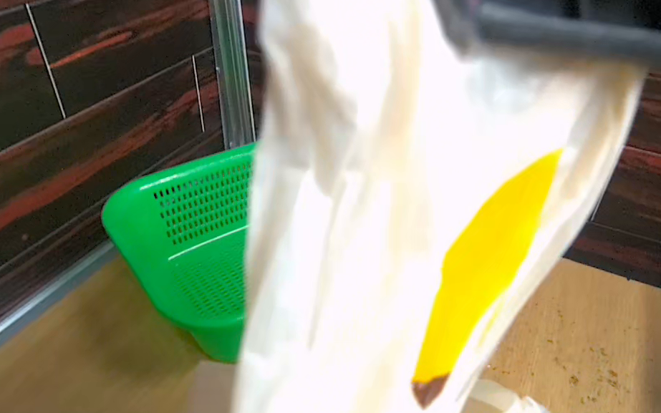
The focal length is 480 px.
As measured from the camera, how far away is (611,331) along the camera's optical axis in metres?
0.537

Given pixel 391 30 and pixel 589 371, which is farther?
pixel 589 371

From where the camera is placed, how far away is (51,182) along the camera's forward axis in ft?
1.939

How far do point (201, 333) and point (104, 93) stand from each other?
0.332 metres

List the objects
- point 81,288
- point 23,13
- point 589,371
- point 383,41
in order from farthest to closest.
point 81,288 > point 23,13 > point 589,371 > point 383,41

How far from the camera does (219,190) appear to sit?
638 mm

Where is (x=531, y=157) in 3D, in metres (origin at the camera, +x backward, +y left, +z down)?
(-0.067, -0.028, -0.006)

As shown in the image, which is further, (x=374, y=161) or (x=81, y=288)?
(x=81, y=288)

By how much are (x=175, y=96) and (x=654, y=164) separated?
0.646 metres

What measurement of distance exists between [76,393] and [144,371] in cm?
6.2

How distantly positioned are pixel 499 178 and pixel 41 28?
589mm

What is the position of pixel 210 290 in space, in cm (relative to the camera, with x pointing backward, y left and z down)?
(-57.5, 13.8, 9.6)

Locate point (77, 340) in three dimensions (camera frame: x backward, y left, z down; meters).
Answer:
(-0.523, 0.267, 0.137)

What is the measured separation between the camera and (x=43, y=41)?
1.802ft

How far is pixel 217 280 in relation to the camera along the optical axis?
587mm

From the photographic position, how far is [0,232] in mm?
545

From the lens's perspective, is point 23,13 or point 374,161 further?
point 23,13

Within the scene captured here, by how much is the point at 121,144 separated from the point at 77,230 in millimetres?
116

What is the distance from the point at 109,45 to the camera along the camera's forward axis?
0.625 m

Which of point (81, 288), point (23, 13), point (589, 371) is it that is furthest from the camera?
point (81, 288)

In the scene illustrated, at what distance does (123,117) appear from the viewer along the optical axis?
0.663 metres

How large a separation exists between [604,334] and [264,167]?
1.963 ft

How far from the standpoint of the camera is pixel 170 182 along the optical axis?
23.63 inches
